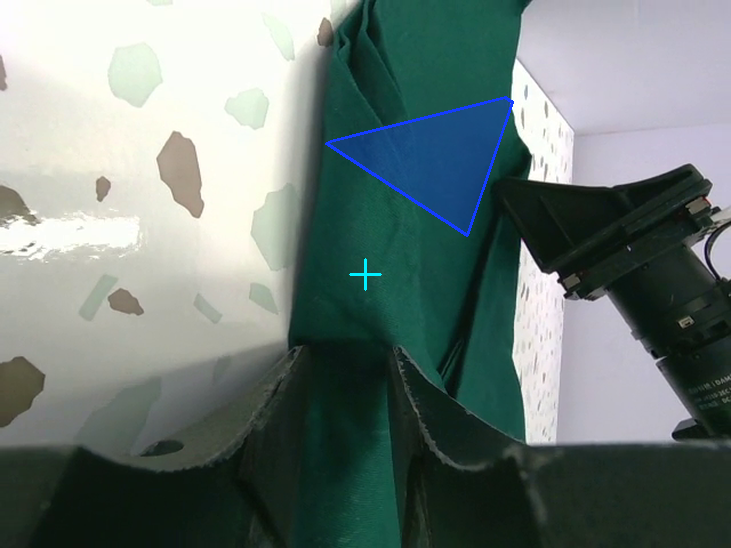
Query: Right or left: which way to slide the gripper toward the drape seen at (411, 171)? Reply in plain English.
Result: With the gripper as reference, the drape seen at (411, 171) sits to the right.
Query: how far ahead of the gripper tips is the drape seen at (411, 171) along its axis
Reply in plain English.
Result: The drape seen at (411, 171) lies ahead of the gripper tips, along the gripper axis, by 75 millimeters.
